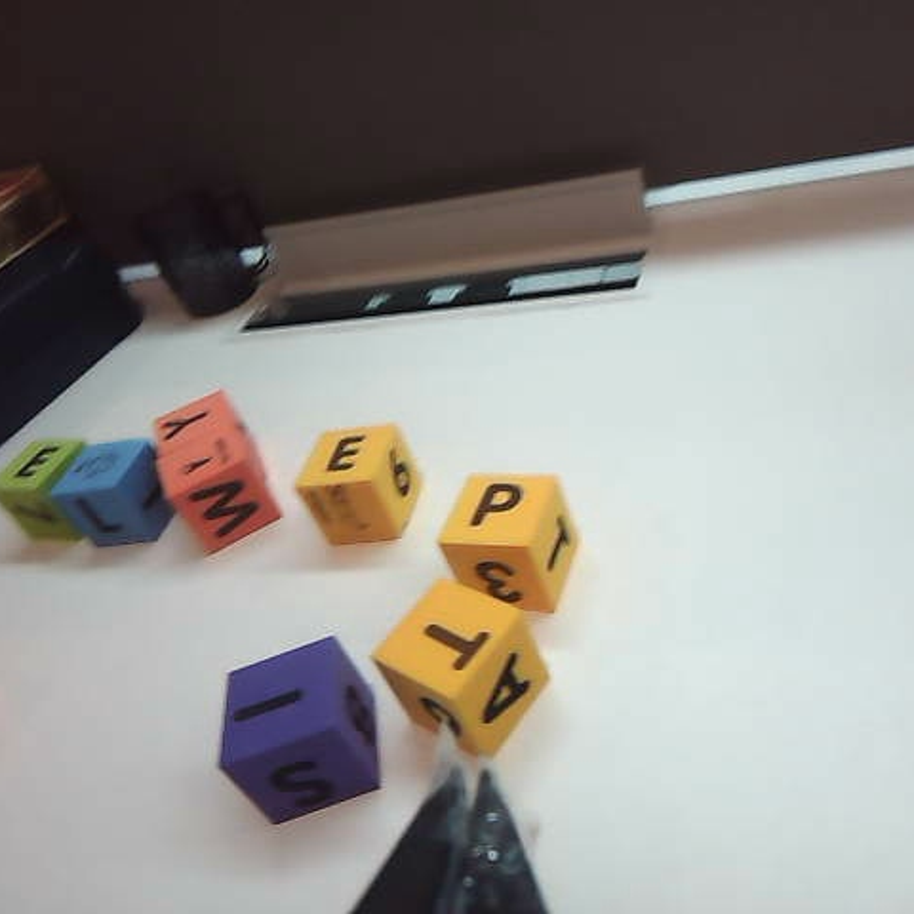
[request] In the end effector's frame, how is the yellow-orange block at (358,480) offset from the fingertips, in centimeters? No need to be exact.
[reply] Left by 10 centimeters; down by 18 centimeters; forward by 34 centimeters.
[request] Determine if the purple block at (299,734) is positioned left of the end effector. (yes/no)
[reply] Yes.
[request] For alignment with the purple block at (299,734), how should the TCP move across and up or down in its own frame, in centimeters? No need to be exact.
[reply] Left by 10 centimeters; down by 20 centimeters.
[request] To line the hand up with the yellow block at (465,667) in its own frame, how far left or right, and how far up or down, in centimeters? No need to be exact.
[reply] Left by 3 centimeters; down by 18 centimeters.
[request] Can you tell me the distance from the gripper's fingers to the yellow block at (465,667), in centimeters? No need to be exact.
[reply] 27 centimeters.
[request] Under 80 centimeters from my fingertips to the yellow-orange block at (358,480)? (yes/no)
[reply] Yes.
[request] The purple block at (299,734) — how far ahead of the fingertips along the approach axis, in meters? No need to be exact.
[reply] 0.18 meters.
